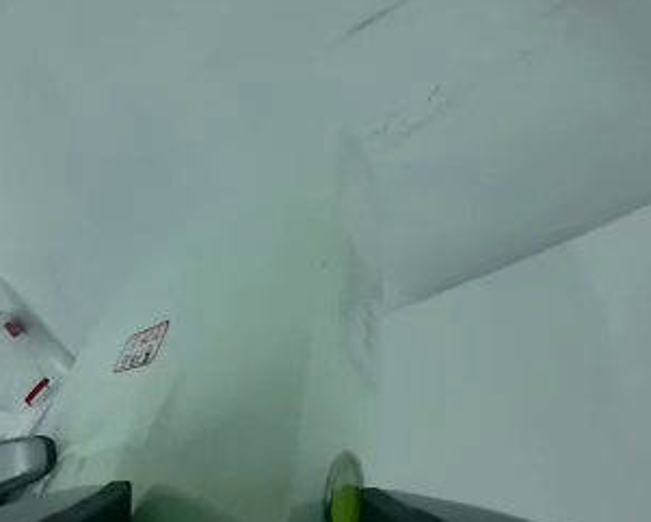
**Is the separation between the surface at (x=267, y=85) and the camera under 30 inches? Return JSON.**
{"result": true}

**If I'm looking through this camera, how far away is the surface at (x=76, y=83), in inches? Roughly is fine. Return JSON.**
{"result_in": 19}

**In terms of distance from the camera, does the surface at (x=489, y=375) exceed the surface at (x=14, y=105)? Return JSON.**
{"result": false}

